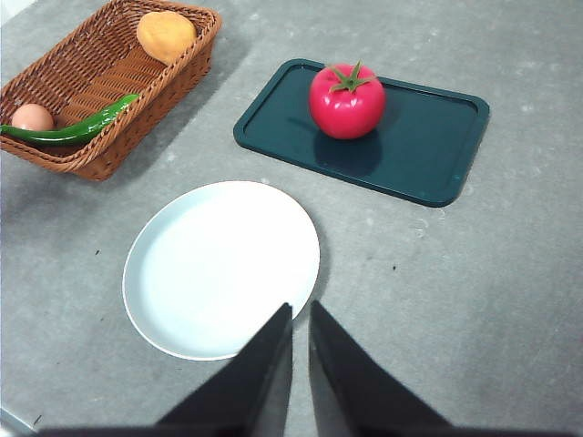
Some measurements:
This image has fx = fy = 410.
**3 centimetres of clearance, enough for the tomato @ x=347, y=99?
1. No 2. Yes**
1

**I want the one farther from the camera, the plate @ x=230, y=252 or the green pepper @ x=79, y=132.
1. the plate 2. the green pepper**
2

